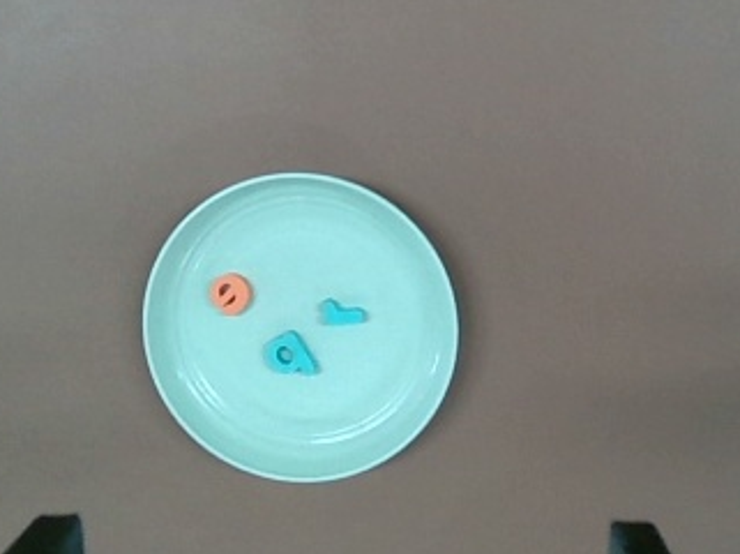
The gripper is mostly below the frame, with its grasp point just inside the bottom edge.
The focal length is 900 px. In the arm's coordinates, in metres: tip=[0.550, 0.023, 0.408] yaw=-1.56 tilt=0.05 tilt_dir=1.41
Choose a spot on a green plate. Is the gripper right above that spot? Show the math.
Green plate: pixel (312, 236)
Spot straight below the gripper: (422, 245)
Error right in the image ~ -0.071 m
Error up in the image ~ 0.005 m
Image right, in the arm's axes = (cos(yaw), sin(yaw)) = (cos(-1.56), sin(-1.56)) = (0.011, -1.000)
Image up, in the arm's axes = (-sin(yaw), cos(yaw)) = (1.000, 0.011)
Move = error right * image right + error up * image up = -0.071 * (0.011, -1.000) + 0.005 * (1.000, 0.011) = (0.004, 0.071) m
New position = tip + move = (0.550, 0.023) + (0.004, 0.071) = (0.554, 0.094) m
Distance to move = sqrt(0.004**2 + 0.071**2) = 0.071 m
Lined up (within 0.02 m)? 0.071 >= 0.02, so no
